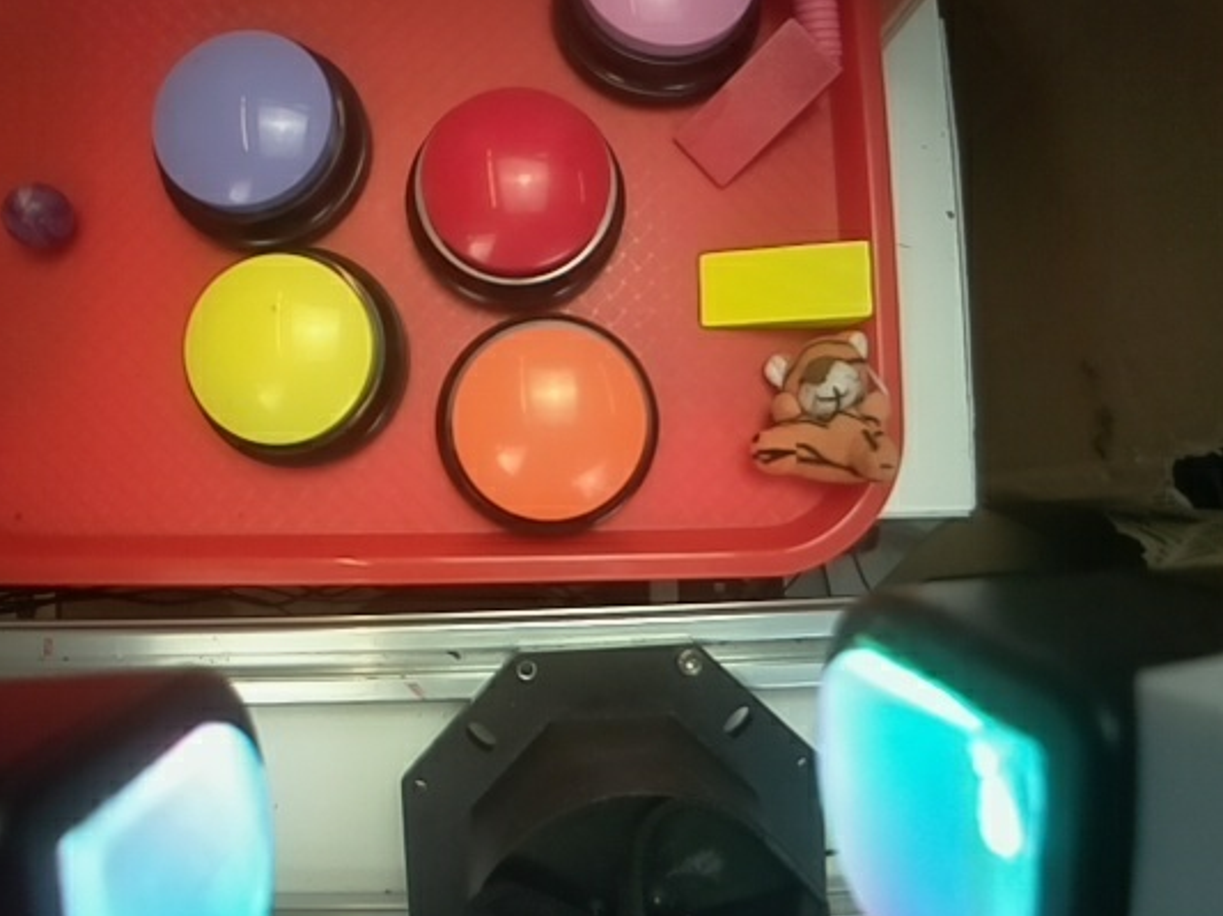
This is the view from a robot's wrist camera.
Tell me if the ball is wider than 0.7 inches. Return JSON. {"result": true}
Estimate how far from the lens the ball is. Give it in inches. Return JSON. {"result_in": 11.3}
